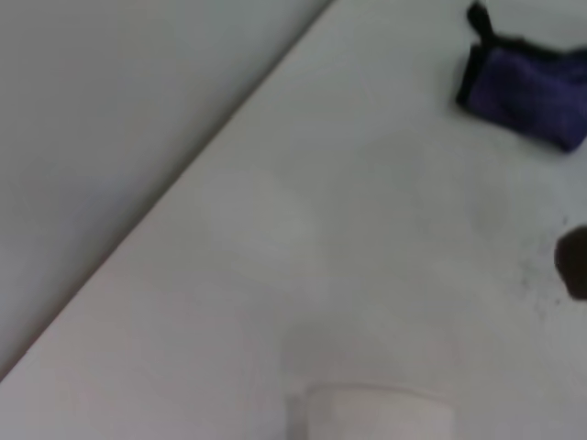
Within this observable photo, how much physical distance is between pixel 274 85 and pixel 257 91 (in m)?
0.02

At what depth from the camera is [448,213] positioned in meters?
0.41

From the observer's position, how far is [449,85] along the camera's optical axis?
475 mm

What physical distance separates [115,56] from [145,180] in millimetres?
113

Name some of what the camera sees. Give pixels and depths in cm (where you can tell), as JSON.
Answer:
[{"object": "rag", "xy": [528, 92], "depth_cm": 43.5}, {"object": "stain", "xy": [574, 264]}]

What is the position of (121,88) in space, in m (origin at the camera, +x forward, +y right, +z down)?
(0.348, -0.103, -0.083)

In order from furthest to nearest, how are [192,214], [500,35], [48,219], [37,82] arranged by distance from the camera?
[500,35] > [192,214] > [48,219] > [37,82]

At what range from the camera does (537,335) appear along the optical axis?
0.35 metres

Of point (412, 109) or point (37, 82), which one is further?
point (412, 109)

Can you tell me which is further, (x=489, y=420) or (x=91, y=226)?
(x=91, y=226)

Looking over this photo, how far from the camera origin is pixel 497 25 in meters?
0.51

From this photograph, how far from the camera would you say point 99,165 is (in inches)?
14.37

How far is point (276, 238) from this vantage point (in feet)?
1.31

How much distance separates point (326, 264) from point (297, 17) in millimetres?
256

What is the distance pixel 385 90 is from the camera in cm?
47.4

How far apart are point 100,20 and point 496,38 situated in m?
0.34

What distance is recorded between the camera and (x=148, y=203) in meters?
0.43

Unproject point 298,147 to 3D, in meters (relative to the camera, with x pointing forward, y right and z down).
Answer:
(0.443, 0.009, -0.060)
